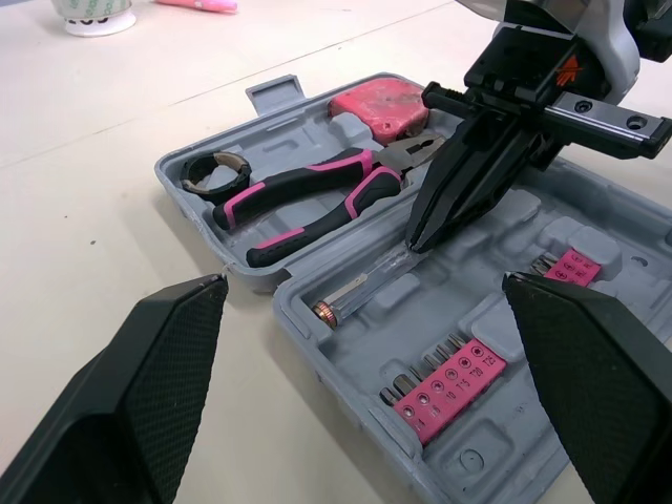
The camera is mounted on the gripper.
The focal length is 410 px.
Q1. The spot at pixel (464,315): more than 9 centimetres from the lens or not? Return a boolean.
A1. true

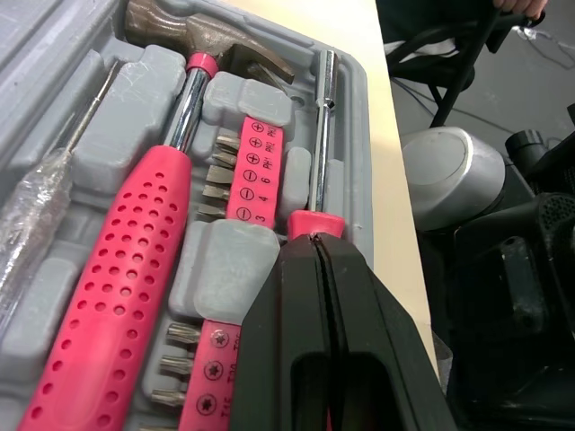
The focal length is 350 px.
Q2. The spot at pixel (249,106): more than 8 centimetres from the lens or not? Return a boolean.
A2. true

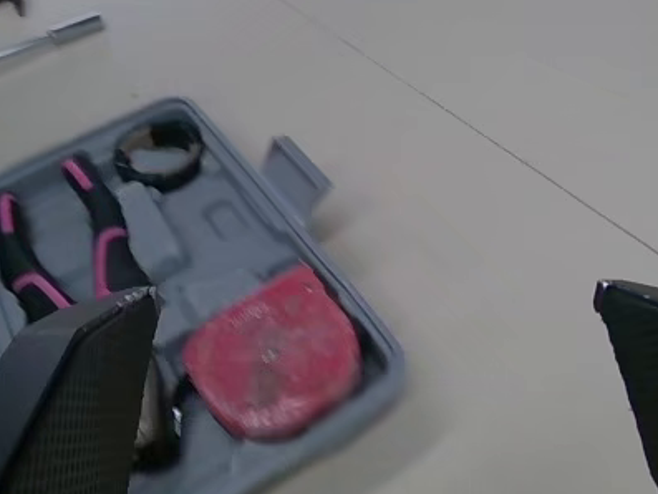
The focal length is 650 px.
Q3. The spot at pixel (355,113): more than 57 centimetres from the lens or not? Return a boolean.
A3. false

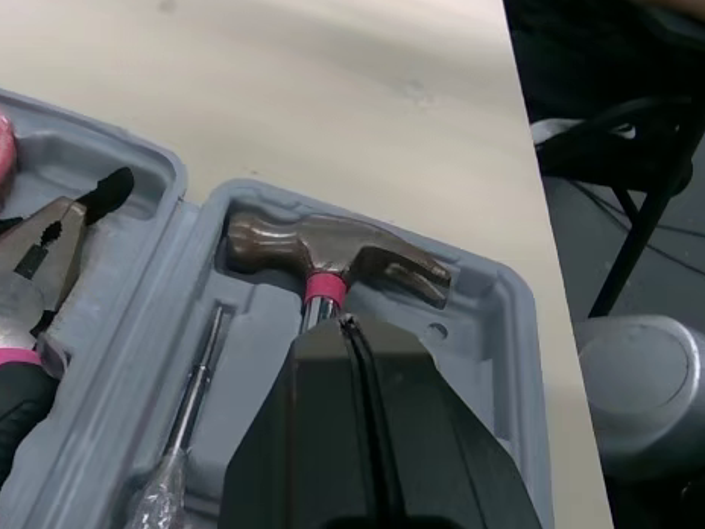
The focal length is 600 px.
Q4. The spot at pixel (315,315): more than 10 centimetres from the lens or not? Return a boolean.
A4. true

